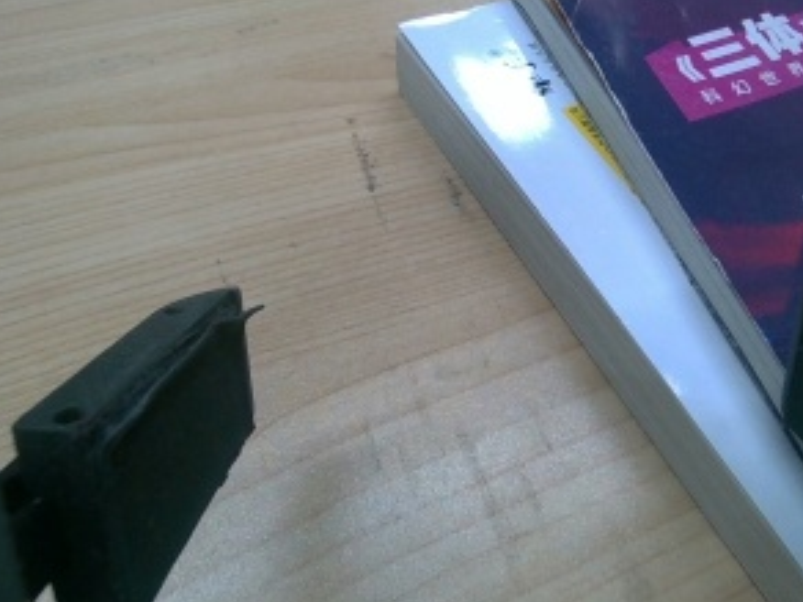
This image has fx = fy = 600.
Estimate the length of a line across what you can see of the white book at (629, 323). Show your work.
True size ≈ 2.7 cm
Edge pixels: (589, 352), (690, 281)
Size in pixels = √((690 − 589)² + (352 − 281)²) = 123 px
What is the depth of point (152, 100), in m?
0.181
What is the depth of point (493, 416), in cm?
13.0
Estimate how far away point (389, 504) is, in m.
0.120
